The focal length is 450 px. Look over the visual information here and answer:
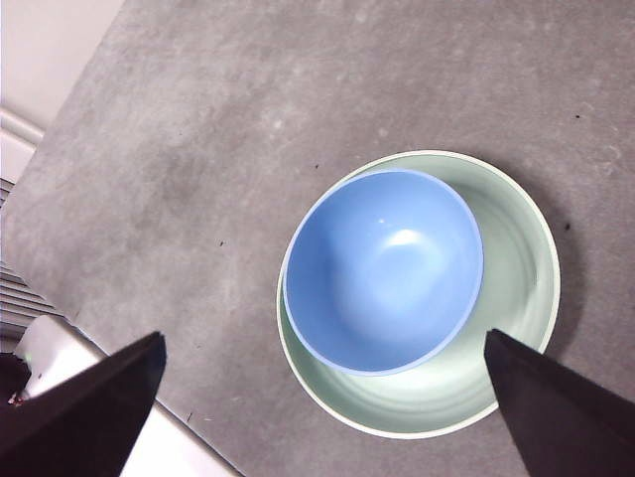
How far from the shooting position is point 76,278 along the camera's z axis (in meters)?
0.549

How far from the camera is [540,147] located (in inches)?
12.63

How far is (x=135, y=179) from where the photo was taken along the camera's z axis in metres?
0.564

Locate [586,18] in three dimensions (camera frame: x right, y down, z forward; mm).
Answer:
(197, -165, 338)

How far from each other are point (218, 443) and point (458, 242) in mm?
249

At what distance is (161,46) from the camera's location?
2.158 feet

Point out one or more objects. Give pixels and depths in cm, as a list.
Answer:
- plate (521, 299): 28.9 cm
- bowl (384, 269): 34.3 cm

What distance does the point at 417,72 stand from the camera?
0.402m

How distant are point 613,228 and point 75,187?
2.097 feet

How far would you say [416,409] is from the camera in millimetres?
288

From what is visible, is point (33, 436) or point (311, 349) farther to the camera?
point (311, 349)

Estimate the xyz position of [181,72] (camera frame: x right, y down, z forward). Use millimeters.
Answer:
(-194, -221, 603)

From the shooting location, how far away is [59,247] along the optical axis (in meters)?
0.594

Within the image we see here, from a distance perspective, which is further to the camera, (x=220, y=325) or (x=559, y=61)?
(x=220, y=325)

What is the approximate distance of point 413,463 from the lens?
28.9 cm

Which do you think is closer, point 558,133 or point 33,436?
point 33,436

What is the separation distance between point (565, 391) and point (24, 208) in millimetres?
791

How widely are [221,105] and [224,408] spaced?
339mm
